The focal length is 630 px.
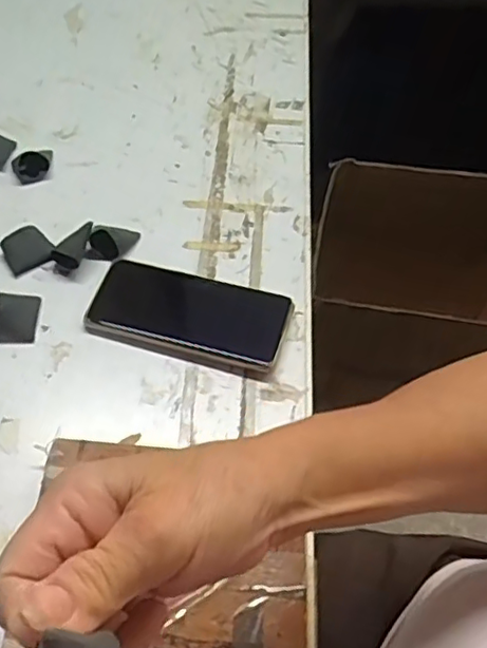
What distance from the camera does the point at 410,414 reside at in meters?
0.30

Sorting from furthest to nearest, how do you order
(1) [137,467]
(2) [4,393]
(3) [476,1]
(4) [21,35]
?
(3) [476,1], (4) [21,35], (2) [4,393], (1) [137,467]

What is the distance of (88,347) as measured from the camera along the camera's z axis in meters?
0.51

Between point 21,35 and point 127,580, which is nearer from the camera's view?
point 127,580

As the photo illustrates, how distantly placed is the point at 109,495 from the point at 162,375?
0.28 metres

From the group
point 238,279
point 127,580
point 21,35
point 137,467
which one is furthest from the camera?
point 21,35

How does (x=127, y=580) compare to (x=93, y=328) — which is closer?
(x=127, y=580)

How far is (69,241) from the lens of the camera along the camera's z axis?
562 mm

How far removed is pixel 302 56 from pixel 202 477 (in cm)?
66.7

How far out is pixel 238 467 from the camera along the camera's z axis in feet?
0.78

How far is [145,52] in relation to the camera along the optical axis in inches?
30.21

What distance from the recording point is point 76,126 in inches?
26.66

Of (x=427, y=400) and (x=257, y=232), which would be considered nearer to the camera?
(x=427, y=400)

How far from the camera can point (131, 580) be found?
8.02 inches

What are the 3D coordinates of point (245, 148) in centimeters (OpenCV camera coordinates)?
(0.1, -18.4, 66.1)

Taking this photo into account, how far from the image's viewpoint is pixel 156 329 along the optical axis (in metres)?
0.51

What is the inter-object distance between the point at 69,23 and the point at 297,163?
395mm

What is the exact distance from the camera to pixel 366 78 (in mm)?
1110

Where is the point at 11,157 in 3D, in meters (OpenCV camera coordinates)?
(-0.244, -0.175, 0.641)

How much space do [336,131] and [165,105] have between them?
1.900ft

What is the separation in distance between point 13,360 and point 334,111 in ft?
2.85

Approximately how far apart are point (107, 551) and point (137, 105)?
59.3cm

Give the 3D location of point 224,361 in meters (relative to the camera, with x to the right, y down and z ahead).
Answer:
(-0.016, 0.029, 0.502)
